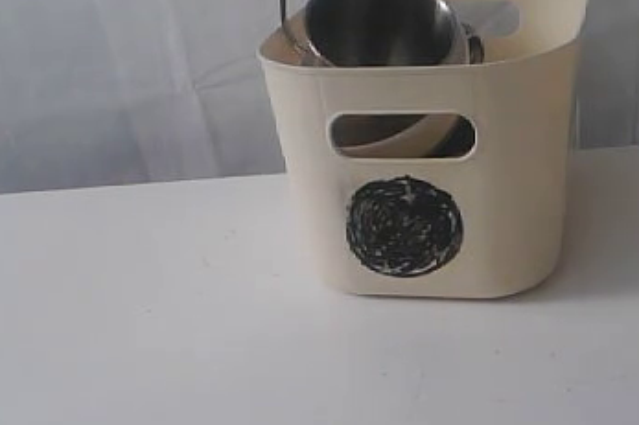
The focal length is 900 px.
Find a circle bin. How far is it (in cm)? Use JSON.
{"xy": [464, 227], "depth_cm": 49.3}
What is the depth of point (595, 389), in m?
0.443
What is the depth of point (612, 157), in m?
0.694
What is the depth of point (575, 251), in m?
0.568
